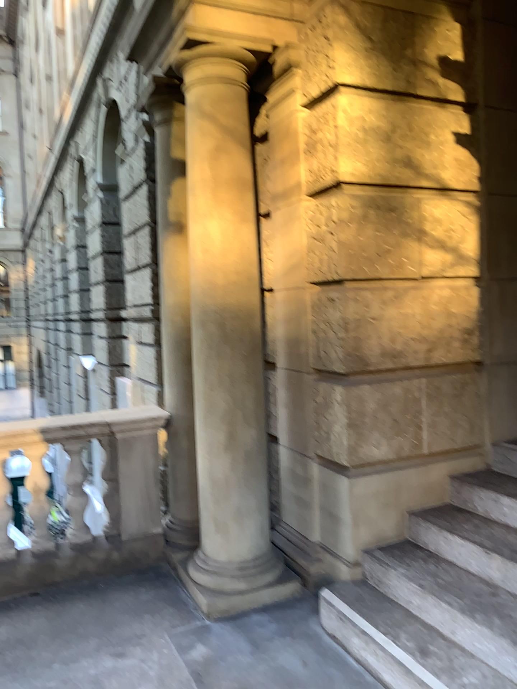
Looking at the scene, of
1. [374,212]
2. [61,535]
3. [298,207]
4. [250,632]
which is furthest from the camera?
[61,535]

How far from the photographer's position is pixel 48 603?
129 inches

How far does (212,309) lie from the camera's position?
10.4 feet

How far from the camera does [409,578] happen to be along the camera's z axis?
8.93 feet

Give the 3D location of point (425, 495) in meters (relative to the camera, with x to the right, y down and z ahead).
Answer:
(0.98, 0.92, 3.32)

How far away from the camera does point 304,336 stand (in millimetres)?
3365

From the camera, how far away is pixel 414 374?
3285mm

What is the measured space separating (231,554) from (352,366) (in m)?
1.27

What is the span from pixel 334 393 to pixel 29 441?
6.12 feet

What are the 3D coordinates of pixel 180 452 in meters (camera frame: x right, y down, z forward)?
(-0.52, 0.77, 3.84)

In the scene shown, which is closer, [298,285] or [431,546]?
[431,546]

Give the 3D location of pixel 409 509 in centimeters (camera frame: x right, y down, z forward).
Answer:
(87, 99, 329)

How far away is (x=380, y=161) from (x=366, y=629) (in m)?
2.35

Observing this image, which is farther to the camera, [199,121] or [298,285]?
[298,285]

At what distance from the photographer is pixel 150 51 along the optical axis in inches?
145

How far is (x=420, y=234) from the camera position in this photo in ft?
10.8

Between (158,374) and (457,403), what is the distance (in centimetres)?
192

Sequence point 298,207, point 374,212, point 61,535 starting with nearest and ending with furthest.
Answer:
point 374,212
point 298,207
point 61,535

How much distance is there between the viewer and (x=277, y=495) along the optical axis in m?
3.69

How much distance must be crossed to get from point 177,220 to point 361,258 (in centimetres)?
131

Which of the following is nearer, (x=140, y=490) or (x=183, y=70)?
(x=183, y=70)

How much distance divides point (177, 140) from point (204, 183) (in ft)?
2.48

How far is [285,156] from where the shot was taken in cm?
344
